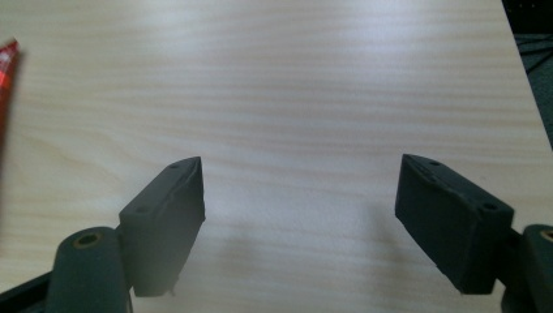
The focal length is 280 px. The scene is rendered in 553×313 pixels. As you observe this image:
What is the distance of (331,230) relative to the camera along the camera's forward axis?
120 millimetres

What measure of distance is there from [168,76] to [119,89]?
0.100 feet

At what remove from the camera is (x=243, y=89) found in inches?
6.29

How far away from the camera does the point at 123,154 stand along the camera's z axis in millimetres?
147

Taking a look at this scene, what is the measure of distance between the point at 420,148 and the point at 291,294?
0.088 m

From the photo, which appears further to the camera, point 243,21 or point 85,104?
point 243,21

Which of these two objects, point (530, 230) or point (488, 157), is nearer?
point (530, 230)

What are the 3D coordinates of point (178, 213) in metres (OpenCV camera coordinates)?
(-0.027, 0.016, 0.077)

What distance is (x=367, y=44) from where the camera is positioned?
16.7cm

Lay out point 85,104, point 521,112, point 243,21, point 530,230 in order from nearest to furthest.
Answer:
point 530,230, point 521,112, point 85,104, point 243,21

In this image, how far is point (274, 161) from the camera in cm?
13.7

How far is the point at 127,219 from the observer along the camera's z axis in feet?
0.211

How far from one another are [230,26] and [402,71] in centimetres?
11.1

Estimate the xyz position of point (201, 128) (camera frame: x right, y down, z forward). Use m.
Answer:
(-0.039, -0.015, 0.150)

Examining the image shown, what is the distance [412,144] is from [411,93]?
0.031 m

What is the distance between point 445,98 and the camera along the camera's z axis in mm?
145

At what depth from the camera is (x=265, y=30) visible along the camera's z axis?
0.181m
